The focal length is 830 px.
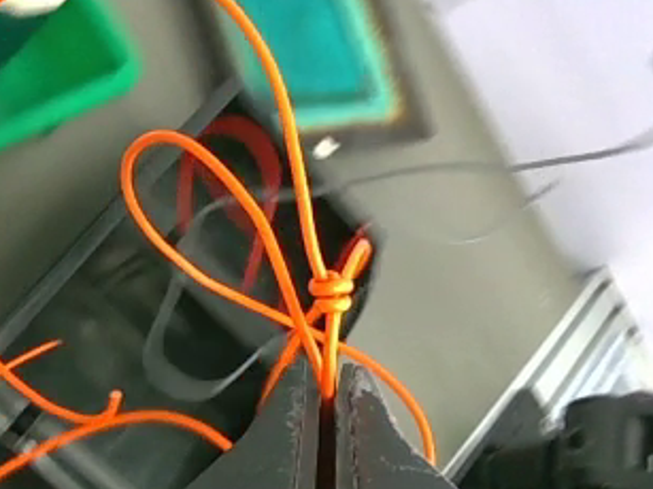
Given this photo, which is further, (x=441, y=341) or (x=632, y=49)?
(x=632, y=49)

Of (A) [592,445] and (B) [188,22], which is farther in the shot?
(B) [188,22]

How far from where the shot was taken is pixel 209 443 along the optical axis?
19.33 inches

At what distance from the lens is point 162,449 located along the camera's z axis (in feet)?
1.541

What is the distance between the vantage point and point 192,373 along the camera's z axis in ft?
1.599

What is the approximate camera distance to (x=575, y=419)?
0.571 metres

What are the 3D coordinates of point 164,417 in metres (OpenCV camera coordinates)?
(-0.091, 0.098, 0.465)

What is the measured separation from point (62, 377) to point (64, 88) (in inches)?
6.74

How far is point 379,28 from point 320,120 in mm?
136

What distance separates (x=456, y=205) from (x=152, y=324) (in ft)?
1.128

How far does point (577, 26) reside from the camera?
771 mm

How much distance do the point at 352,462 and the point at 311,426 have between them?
0.049ft

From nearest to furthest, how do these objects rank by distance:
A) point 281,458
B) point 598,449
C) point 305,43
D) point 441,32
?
point 281,458 → point 598,449 → point 305,43 → point 441,32

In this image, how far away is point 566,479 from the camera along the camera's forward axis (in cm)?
55.5

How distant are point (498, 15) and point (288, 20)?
10.07 inches

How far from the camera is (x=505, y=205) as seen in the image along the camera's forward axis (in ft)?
2.607

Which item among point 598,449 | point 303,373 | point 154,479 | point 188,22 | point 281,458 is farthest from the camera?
point 188,22

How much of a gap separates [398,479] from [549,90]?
2.522 feet

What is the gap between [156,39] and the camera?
1.855ft

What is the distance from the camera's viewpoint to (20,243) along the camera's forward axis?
0.455 m

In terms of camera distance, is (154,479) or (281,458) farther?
(154,479)

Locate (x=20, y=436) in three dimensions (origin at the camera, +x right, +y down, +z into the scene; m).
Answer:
(-0.129, 0.081, 0.346)

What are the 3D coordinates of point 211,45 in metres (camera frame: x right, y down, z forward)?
(-0.082, -0.141, 0.597)
